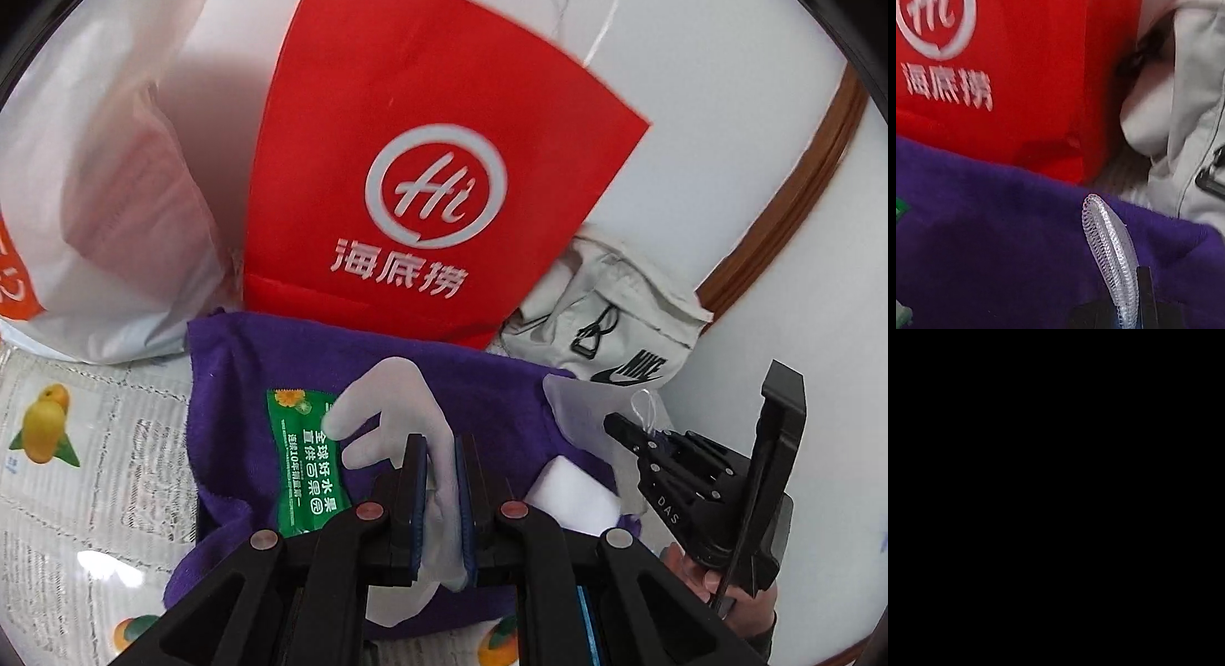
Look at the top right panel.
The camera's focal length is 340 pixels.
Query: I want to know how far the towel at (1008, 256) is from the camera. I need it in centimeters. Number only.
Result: 23
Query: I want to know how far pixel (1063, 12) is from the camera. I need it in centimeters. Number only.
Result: 18
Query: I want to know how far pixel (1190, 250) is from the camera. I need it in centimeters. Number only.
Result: 20
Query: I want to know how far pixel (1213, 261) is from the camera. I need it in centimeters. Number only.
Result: 18
